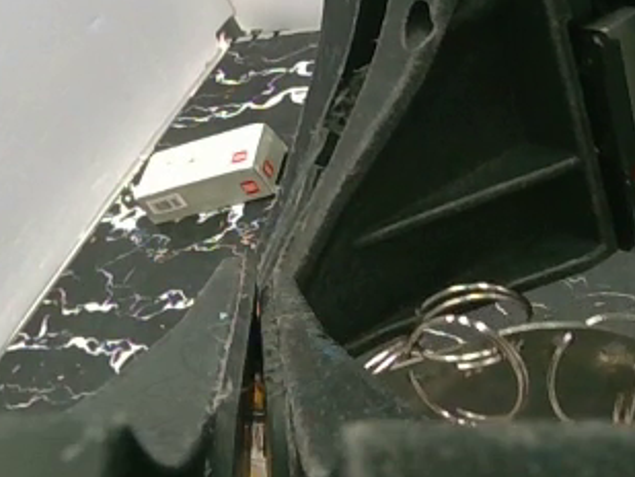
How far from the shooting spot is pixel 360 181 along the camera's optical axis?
15.6 cm

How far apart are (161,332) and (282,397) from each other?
1.619 feet

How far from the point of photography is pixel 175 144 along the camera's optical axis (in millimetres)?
746

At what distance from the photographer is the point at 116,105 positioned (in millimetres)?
763

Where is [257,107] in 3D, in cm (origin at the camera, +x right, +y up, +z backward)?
(-5.4, 11.9, -72.7)

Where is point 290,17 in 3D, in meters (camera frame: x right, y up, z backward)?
(-0.029, 0.240, -0.863)

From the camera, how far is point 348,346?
0.166 metres

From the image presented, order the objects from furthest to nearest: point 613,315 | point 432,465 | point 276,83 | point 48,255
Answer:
point 276,83 > point 48,255 > point 613,315 > point 432,465

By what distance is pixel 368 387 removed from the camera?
0.091m

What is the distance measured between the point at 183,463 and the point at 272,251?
13.0 centimetres

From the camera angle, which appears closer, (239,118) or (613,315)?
(613,315)

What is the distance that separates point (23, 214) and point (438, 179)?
1.937 ft

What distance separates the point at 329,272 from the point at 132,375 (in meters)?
0.072

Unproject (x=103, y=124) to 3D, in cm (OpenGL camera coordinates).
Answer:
(-20.3, 10.9, -75.2)

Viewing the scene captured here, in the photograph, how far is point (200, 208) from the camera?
645 millimetres

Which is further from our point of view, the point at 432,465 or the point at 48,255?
the point at 48,255

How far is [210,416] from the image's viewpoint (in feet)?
0.264

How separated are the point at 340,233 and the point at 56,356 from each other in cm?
49.4

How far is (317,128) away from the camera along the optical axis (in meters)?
0.174

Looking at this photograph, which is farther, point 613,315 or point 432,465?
point 613,315

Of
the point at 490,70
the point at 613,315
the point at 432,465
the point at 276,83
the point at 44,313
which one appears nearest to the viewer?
the point at 432,465

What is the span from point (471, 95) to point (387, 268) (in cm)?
3.8

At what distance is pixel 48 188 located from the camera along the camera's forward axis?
704mm
